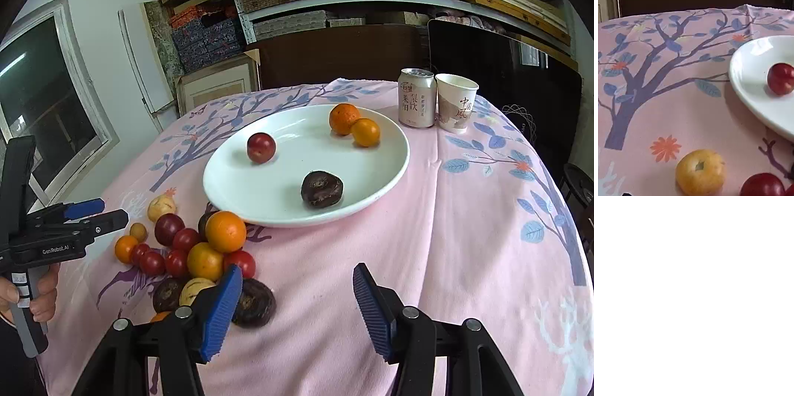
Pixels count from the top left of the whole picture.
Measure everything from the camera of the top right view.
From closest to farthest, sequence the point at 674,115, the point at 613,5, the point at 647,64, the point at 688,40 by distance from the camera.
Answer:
the point at 674,115, the point at 647,64, the point at 688,40, the point at 613,5

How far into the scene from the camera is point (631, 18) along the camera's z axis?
52.9 centimetres

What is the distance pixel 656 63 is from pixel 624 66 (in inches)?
2.25

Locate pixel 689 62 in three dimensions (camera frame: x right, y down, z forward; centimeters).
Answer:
(-1.0, -5.7, 35.6)

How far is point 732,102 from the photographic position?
279mm

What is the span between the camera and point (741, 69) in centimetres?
29.4

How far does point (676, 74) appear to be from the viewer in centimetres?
33.0

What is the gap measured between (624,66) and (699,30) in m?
0.18

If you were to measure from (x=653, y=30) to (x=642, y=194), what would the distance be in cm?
36.3

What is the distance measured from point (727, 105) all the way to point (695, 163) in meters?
0.11

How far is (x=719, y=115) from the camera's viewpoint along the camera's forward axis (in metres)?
0.26

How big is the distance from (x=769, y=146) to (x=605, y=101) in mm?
223

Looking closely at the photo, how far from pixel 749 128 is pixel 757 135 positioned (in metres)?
0.01

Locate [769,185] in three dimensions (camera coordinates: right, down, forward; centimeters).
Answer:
(5.6, 6.5, 15.4)

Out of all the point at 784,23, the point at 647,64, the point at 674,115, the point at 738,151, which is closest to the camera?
the point at 738,151

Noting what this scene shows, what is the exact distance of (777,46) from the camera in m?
0.35

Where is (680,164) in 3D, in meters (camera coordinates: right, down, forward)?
(-0.013, 0.056, 0.183)

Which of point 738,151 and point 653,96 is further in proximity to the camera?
point 653,96

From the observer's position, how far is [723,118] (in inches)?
10.12

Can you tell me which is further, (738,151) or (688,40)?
(688,40)

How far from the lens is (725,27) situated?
0.46m

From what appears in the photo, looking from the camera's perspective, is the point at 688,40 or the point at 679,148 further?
the point at 688,40

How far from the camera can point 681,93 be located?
0.29m
